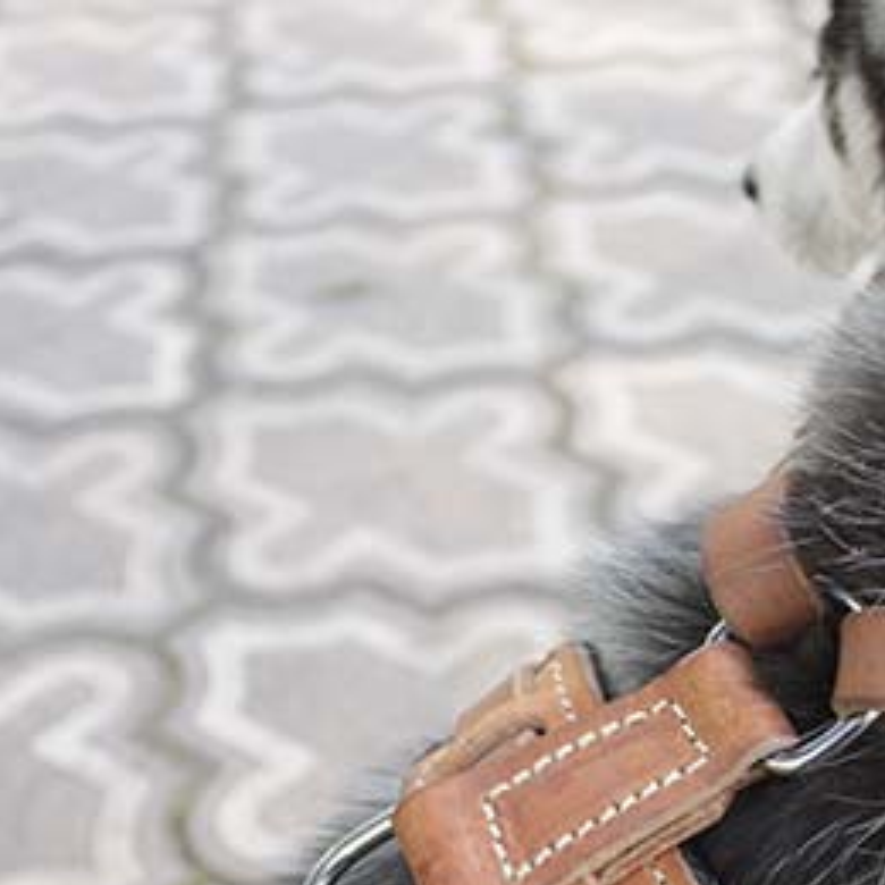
the stitched leather patch at column 580, row 784 observed depth:
72.6 centimetres
the stitched leather patch at column 580, row 784 len:
10.6 centimetres
